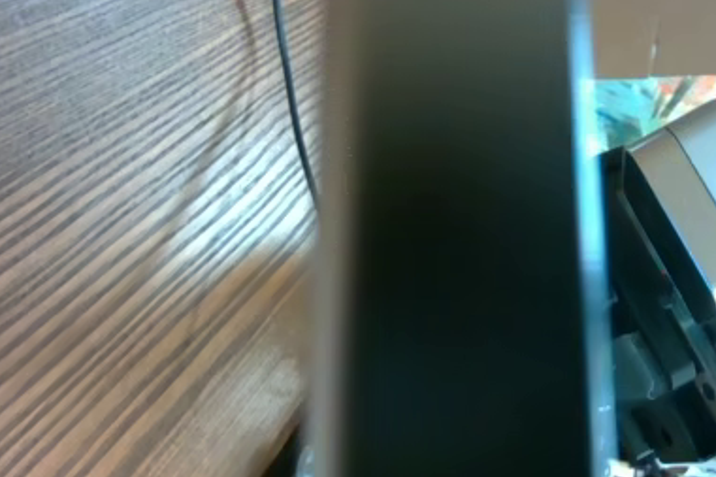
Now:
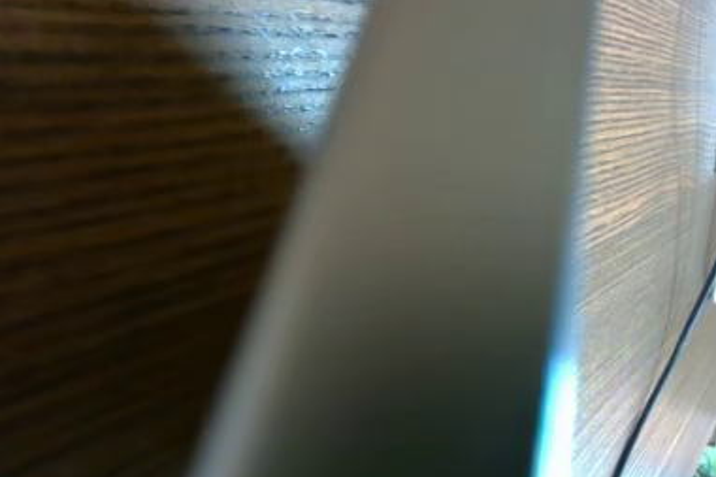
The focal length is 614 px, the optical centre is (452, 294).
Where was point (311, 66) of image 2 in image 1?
out of view
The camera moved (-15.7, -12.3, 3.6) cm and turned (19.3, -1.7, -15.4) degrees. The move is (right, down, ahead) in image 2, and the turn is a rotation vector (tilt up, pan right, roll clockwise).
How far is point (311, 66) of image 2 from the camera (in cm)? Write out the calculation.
Same point in image 1: out of view, so can't triangulate
Estimated depth ~ 8.6 cm
